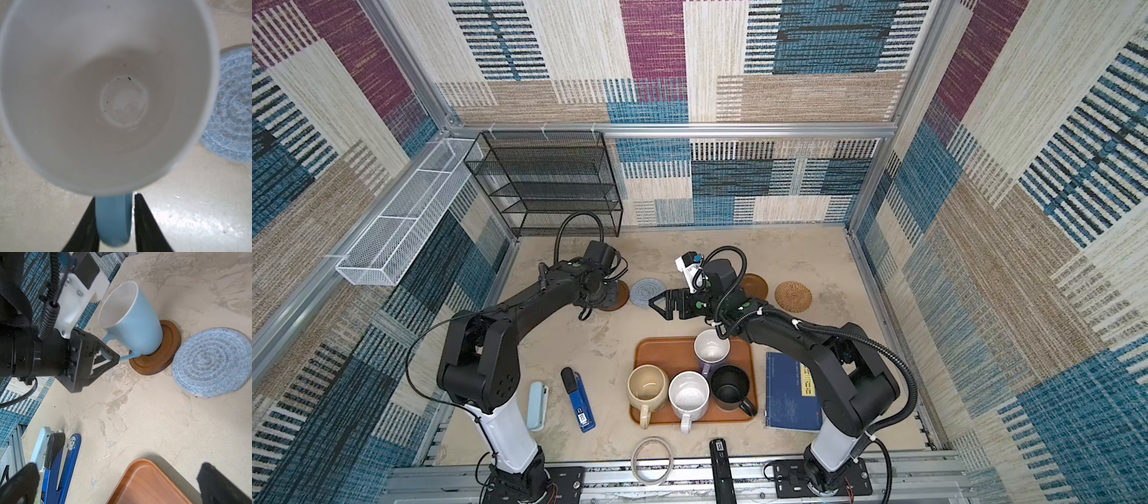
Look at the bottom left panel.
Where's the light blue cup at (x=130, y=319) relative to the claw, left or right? right
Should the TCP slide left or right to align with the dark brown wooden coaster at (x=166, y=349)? right
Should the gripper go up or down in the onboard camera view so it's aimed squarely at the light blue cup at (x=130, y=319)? up
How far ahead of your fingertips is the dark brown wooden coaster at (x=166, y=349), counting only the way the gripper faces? 0.225 m
